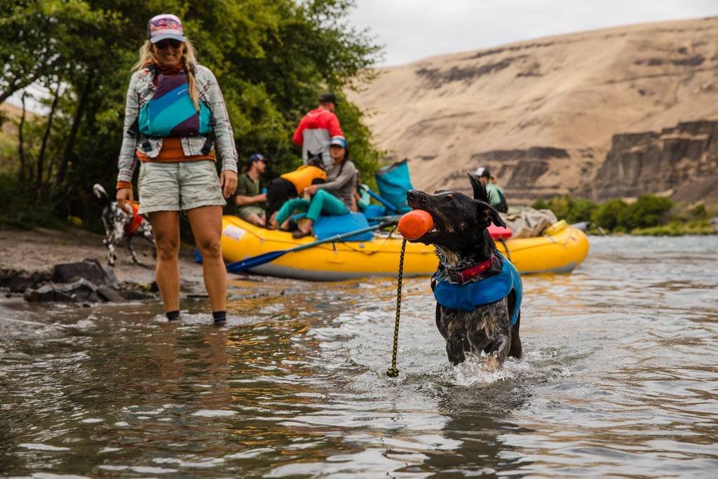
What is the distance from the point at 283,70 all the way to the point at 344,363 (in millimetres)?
14477

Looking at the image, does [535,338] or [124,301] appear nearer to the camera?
[535,338]

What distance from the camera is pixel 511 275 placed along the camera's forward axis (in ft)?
14.9

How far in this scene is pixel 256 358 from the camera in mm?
4992

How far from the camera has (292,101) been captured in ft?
59.6

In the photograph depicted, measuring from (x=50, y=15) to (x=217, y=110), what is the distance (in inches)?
283

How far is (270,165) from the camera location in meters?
16.8

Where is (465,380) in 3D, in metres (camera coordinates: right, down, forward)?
(0.66, 0.87, 4.27)

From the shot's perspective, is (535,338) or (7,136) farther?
(7,136)

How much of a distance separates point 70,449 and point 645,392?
10.1 feet

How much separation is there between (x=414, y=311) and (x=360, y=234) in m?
4.43

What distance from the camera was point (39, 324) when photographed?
6.32 m

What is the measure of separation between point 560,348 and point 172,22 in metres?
4.16

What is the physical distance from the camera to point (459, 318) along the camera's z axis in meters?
4.43

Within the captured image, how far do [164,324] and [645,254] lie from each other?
64.9 ft

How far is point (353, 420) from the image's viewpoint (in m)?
3.43

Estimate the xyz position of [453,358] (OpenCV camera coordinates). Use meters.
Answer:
(0.61, 0.77, 4.46)

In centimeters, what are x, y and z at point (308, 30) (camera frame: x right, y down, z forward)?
(-137, -572, 1892)

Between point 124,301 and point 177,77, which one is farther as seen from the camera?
point 124,301

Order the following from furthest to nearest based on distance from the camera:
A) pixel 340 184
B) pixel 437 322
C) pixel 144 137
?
pixel 340 184 > pixel 144 137 > pixel 437 322

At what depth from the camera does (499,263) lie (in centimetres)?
450

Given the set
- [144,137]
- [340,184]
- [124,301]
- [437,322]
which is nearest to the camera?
[437,322]

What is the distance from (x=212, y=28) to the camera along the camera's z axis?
1477 centimetres
